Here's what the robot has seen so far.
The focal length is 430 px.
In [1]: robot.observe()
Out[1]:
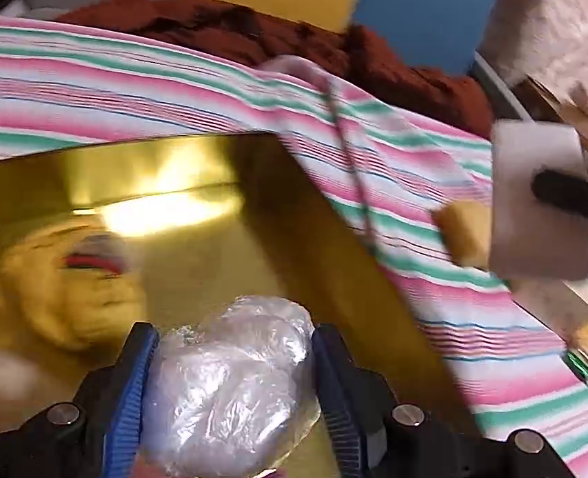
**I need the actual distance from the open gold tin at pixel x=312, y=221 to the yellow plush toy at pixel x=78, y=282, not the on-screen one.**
The distance is about 152 millimeters.

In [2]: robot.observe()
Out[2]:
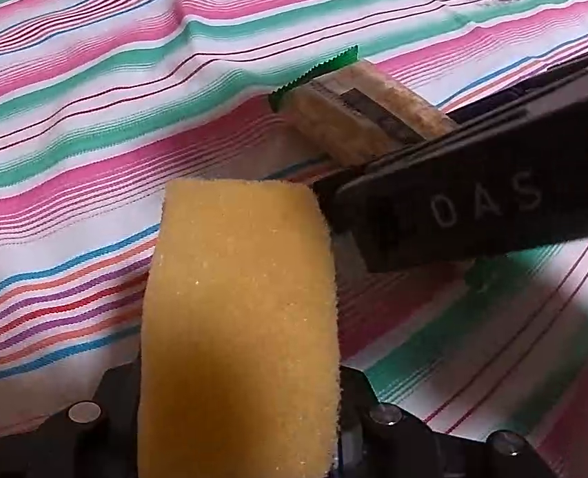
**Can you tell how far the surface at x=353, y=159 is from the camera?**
About 157 millimeters.

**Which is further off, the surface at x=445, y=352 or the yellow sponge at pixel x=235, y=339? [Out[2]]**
The surface at x=445, y=352 is the more distant one.

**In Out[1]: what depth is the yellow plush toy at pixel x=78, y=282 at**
It's roughly 173 millimeters from the lens.

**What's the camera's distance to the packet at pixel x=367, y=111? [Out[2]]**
It's 157 millimeters away.

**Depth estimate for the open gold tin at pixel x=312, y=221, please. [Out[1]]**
Around 275 millimeters.

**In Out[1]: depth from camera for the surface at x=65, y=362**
Approximately 189 millimeters.

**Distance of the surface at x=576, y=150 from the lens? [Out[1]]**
The depth is 200 millimeters.

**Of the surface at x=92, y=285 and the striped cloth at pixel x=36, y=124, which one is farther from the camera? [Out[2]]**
The striped cloth at pixel x=36, y=124.

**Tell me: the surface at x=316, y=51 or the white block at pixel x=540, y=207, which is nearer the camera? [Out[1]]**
The white block at pixel x=540, y=207 sits closer.

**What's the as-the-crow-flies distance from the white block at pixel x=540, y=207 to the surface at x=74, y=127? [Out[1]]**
Best guess: 327 millimeters.

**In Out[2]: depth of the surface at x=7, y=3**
It's roughly 205 millimeters from the lens.

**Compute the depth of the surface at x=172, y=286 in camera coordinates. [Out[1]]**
Roughly 243 millimeters from the viewpoint.

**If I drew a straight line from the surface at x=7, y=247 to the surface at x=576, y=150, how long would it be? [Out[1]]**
Roughly 337 millimeters.

